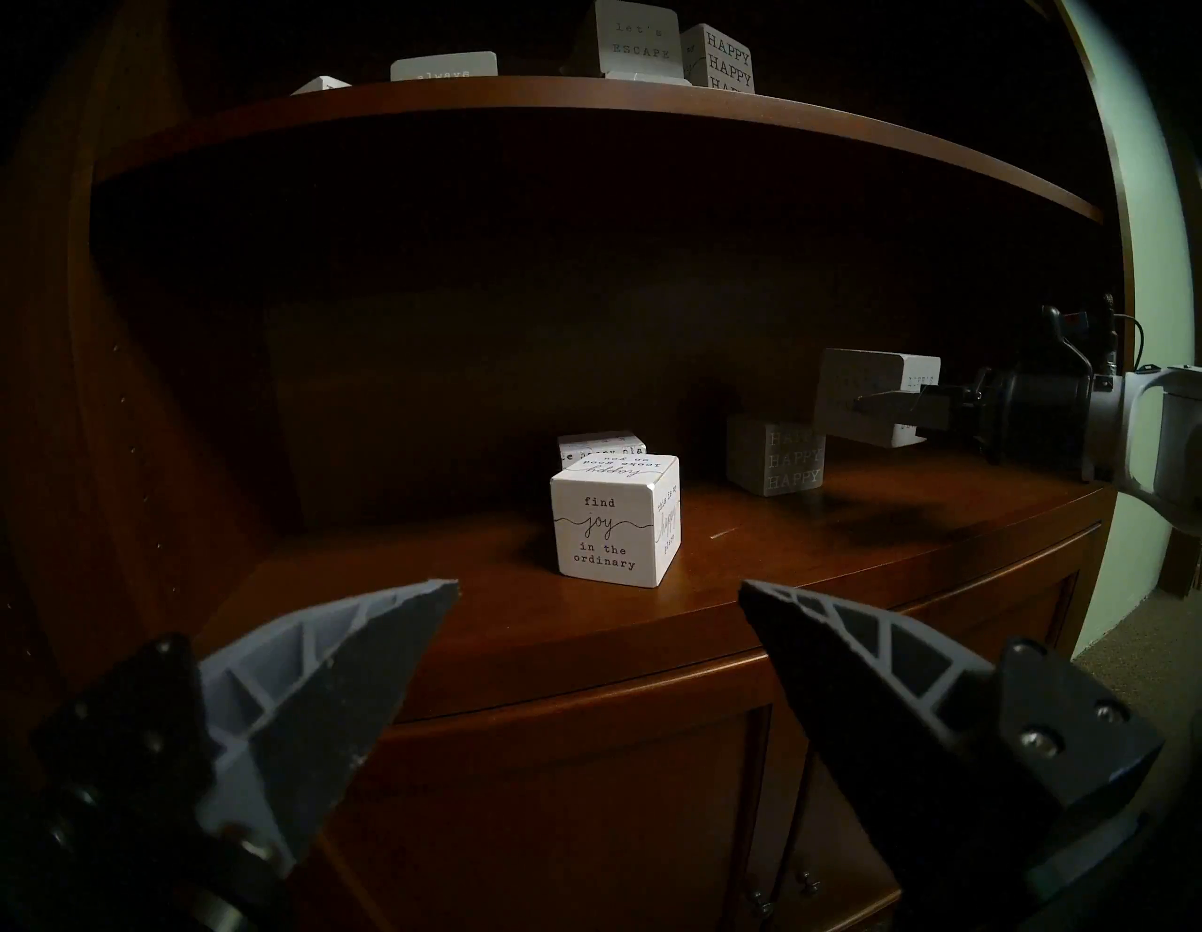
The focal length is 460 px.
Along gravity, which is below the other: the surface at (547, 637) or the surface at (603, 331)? the surface at (547, 637)
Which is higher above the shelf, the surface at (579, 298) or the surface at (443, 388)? the surface at (579, 298)
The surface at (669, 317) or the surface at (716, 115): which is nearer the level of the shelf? the surface at (669, 317)
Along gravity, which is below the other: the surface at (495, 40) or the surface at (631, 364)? the surface at (631, 364)
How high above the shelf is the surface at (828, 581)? 0.0 in
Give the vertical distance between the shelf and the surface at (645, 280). 9.2 in
